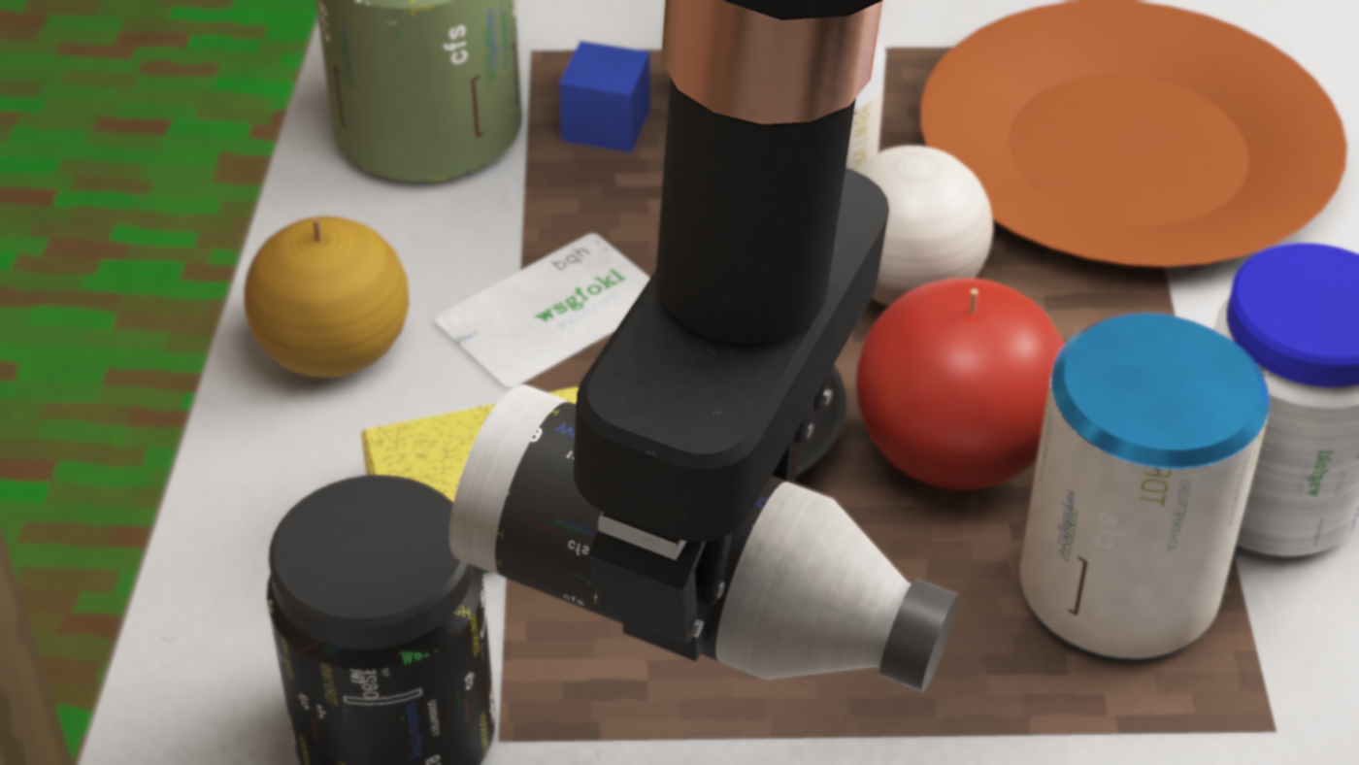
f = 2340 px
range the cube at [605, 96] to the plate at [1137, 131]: 24.1 centimeters.
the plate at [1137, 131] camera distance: 105.8 centimeters.
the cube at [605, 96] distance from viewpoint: 103.5 centimeters.
